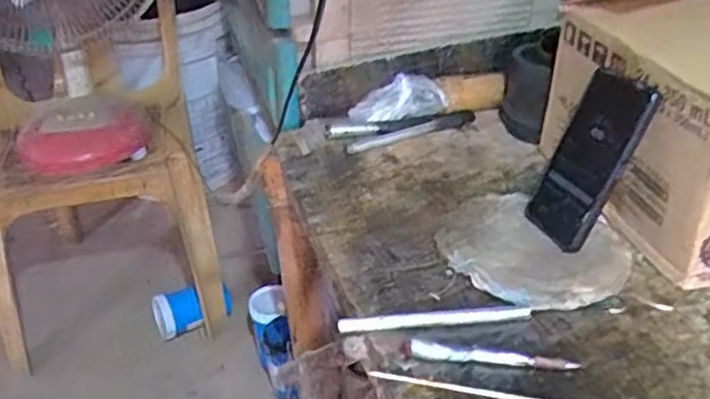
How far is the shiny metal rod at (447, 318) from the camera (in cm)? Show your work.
Endpoints: (336, 326), (532, 312)
True size ≈ 16.8 cm
Size in the image = √((532 - 336)² + (326 - 312)²) = 196 px
Focal length ≈ 660 px
Depth = focal length · true size / size in the image = 660 · 16.8 / 196 = 56.6 cm
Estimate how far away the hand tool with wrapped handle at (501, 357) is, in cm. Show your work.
Endpoints: (404, 347), (577, 369)
True size ≈ 13.8 cm
Size in the image = √((577 - 404)² + (369 - 347)²) = 174 px
Depth = focal length · true size / size in the image = 660 · 13.8 / 174 = 52.3 cm
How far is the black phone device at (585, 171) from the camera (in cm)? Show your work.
Endpoints: (631, 79), (549, 239)
True size ≈ 16.6 cm
Size in the image = √((631 - 549)² + (239 - 79)²) = 180 px
Depth = focal length · true size / size in the image = 660 · 16.6 / 180 = 60.9 cm
